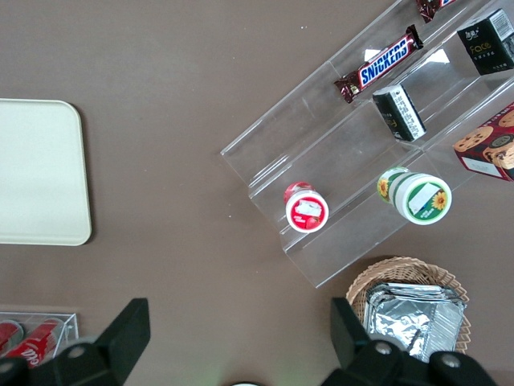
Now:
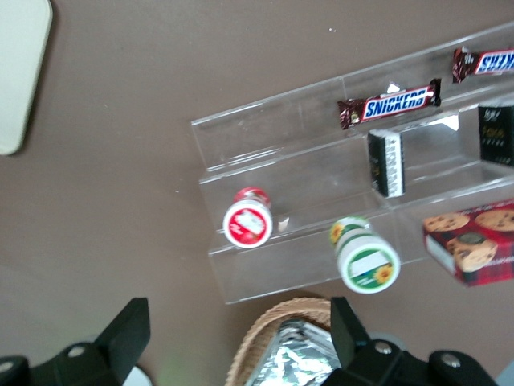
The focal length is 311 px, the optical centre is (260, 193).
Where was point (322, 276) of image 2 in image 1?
[387, 230]
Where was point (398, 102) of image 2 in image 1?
[386, 60]
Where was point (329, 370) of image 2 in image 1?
[425, 319]
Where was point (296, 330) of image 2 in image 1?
[383, 292]
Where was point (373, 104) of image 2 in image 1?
[366, 71]
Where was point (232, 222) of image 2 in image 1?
[294, 214]
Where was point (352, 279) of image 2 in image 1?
[416, 215]
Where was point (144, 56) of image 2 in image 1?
[161, 117]
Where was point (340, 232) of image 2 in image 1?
[386, 185]
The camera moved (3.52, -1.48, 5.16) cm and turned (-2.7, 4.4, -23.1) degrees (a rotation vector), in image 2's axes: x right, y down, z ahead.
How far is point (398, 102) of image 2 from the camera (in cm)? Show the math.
In image 1: (386, 60)
Lens distortion: small
With the camera's turn undone = (386, 60) rotated by (2.7, -4.4, 23.1) degrees = (405, 102)
Parallax in x = 405 - 398 = 7 px, too small to triangulate
Estimated depth ≈ 43.0 cm
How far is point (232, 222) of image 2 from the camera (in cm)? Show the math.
In image 1: (294, 214)
Lens distortion: small
With the camera's turn undone = (294, 214) rotated by (2.7, -4.4, 23.1) degrees = (263, 206)
Parallax in x = 263 - 232 = 31 px
Pixels from centre = 263 - 260 = 3 px
Depth = (focal length × move right - pixels from centre × move ahead) / parallax = (311 × 3.52 - 3 × 5.16) / 31 = (1094.72 - 15.48) / 31 = 1079.24 / 31 = 34.8 cm
